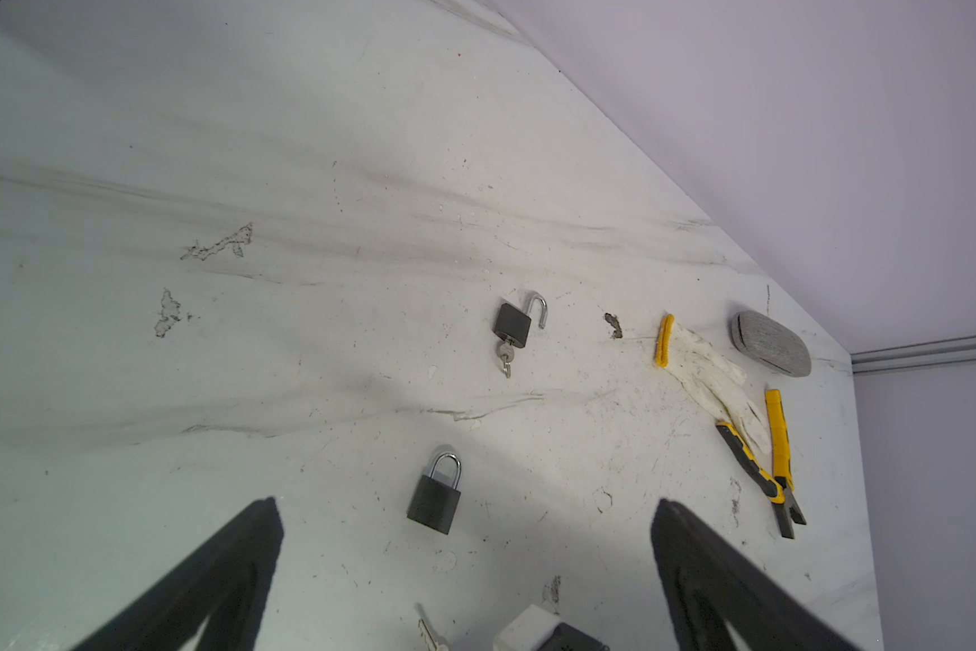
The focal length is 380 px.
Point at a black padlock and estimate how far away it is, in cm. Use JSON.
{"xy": [432, 506], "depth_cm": 26.9}
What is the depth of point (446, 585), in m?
0.272
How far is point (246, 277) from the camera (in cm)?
26.1
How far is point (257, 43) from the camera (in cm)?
30.8
